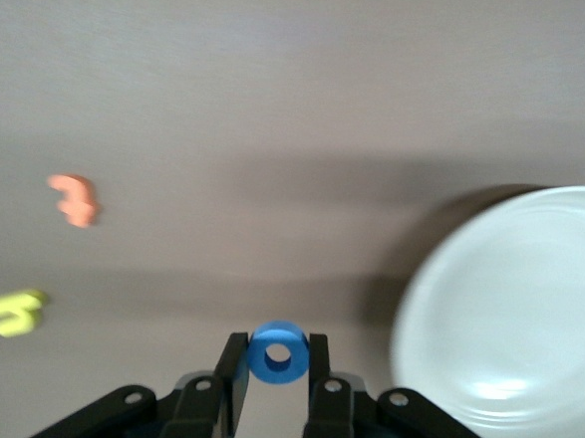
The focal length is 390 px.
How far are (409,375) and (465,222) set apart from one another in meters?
0.107

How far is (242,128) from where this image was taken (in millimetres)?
225

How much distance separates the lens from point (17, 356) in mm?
265

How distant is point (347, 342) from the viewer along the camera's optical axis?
26.4 centimetres

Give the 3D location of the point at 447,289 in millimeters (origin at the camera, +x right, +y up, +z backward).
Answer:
(100, -45, -245)

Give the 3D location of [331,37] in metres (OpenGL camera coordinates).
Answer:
(0.022, 0.101, -0.212)

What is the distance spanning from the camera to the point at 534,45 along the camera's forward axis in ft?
0.697

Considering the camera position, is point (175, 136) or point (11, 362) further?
point (11, 362)

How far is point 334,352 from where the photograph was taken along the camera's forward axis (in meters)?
0.266

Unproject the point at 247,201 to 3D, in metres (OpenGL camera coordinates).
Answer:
(-0.027, 0.011, -0.237)

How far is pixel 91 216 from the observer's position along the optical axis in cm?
23.7

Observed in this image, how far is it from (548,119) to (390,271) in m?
0.132

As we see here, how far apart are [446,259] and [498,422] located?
14.2 cm

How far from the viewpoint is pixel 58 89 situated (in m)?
0.218

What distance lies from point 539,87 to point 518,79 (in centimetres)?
1.4

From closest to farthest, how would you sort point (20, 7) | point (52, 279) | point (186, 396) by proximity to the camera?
point (186, 396) → point (20, 7) → point (52, 279)

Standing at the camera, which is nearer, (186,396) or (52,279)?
(186,396)

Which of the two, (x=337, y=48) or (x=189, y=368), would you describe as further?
(x=189, y=368)

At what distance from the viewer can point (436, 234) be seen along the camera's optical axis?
24.3 centimetres

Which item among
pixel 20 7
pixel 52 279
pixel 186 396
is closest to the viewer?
pixel 186 396

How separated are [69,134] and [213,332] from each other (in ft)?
0.496

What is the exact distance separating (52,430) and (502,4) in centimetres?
27.0

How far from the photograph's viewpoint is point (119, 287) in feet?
0.826
